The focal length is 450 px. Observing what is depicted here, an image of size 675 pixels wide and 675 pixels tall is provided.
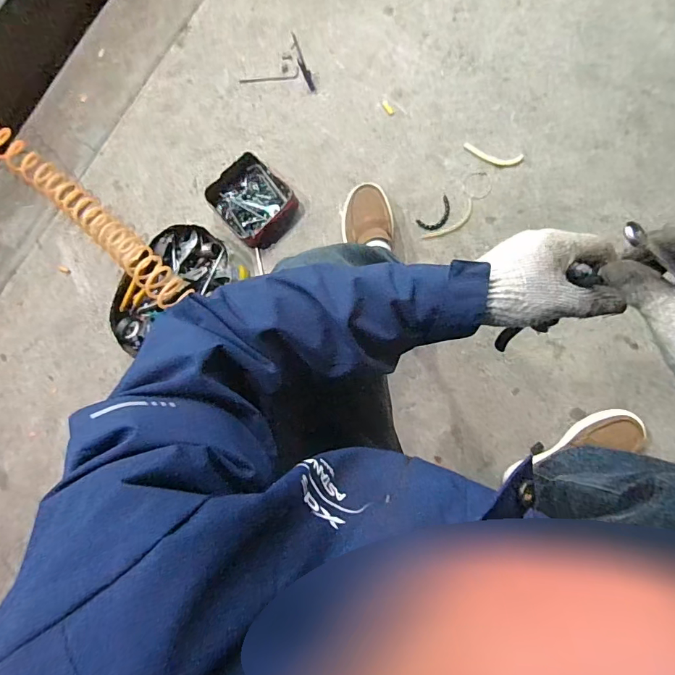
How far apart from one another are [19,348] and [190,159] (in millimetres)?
607

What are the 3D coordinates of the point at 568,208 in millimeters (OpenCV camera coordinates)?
(472, -263, 909)

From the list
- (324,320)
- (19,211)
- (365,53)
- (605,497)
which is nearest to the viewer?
(324,320)

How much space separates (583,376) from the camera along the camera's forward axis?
2.879 ft

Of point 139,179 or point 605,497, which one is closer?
point 605,497

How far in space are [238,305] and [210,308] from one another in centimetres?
2.3

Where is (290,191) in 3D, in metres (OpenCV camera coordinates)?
(-0.102, -0.317, 0.970)

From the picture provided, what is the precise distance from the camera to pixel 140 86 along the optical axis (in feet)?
3.53

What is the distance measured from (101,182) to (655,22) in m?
1.25

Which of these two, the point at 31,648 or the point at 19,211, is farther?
the point at 19,211

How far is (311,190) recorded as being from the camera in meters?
0.99

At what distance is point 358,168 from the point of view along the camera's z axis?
977 mm

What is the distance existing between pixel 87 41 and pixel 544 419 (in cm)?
141.1

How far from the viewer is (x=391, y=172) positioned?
3.176ft

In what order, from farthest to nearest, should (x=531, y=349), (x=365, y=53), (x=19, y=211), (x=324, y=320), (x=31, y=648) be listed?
(x=19, y=211) → (x=365, y=53) → (x=531, y=349) → (x=324, y=320) → (x=31, y=648)

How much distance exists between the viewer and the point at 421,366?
0.92 metres

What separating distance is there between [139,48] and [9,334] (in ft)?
2.51

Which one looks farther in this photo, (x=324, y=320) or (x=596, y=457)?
(x=596, y=457)

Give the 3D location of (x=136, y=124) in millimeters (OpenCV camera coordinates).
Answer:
(-482, -509, 1069)

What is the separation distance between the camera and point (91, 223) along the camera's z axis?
101.6cm

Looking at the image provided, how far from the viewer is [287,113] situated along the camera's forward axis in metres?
1.01

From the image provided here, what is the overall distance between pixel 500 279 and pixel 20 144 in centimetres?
119.9

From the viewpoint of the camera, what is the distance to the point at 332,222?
97.5cm
